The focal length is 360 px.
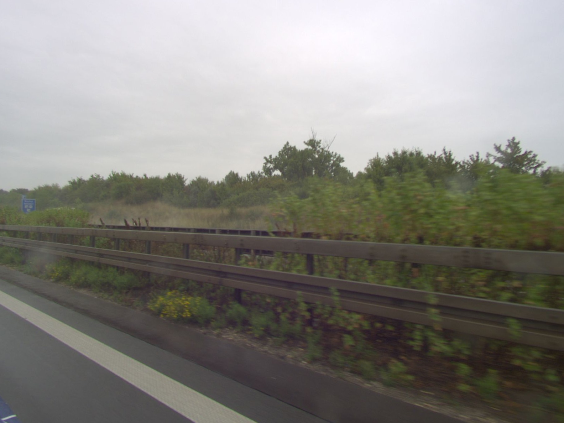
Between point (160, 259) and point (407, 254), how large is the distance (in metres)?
7.48

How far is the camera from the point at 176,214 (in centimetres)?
5530

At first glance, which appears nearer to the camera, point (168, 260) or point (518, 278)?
point (518, 278)

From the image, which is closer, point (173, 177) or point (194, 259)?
point (194, 259)

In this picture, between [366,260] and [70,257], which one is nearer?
[366,260]

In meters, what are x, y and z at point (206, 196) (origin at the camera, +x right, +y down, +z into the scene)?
(-12.84, -2.46, 59.44)

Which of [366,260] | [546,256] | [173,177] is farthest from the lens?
[173,177]

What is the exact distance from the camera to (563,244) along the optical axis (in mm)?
3063

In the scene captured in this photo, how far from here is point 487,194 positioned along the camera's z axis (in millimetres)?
32597

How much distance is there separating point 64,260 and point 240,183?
61.4 metres

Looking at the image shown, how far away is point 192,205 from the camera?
6464 cm

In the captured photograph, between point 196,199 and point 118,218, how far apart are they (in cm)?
1422

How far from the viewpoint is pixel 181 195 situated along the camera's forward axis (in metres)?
66.3

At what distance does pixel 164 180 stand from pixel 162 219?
64.4 feet

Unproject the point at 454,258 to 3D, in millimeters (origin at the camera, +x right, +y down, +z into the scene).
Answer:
(1623, 428, 3459)

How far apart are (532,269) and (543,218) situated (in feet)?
1.46

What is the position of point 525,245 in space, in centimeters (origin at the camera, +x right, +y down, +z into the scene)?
(237, 32, 363)

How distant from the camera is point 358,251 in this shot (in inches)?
160

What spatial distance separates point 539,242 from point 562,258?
29 centimetres

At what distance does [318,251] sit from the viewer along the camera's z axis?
439 cm

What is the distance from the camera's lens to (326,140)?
4432 mm

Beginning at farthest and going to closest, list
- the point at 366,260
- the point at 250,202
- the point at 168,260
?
the point at 250,202
the point at 168,260
the point at 366,260

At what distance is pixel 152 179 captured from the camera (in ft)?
229
